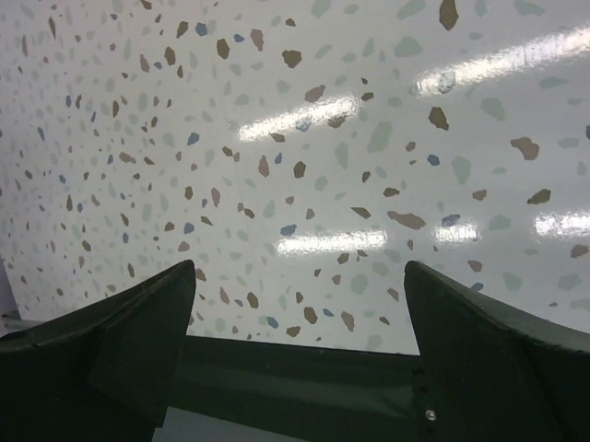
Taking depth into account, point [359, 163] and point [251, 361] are 26 centimeters apart.
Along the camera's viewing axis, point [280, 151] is 34 centimeters out.
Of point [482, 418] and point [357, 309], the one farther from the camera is point [357, 309].
